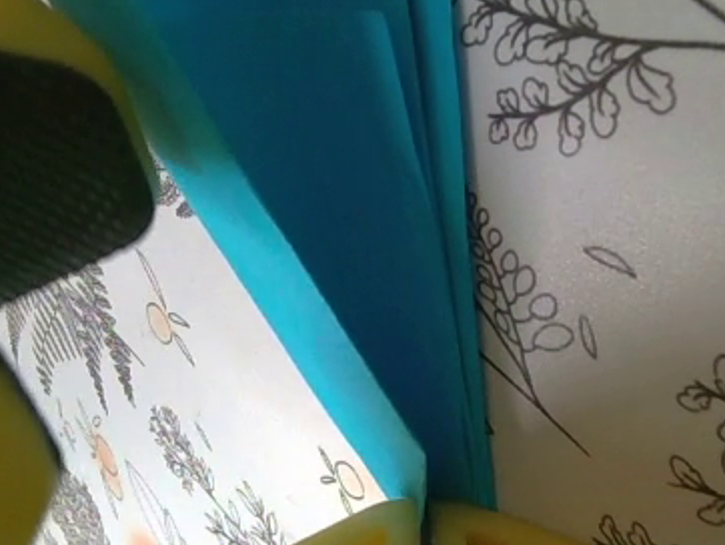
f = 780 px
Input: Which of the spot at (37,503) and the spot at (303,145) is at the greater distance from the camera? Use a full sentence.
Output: As for the spot at (37,503) and the spot at (303,145), the farther away is the spot at (303,145).
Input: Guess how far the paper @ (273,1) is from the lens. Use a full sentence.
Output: Measured from the camera, the paper @ (273,1) is 7.0cm away.
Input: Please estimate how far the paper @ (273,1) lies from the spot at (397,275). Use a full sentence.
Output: Taking depth into account, the paper @ (273,1) and the spot at (397,275) are 2.9cm apart.
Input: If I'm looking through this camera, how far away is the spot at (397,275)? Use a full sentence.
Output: The spot at (397,275) appears at a camera distance of 7.8cm.
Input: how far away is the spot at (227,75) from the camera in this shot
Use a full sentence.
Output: The distance from the camera to the spot at (227,75) comes out to 7.2cm.
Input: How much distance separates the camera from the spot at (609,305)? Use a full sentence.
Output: The spot at (609,305) appears at a camera distance of 6.6cm.
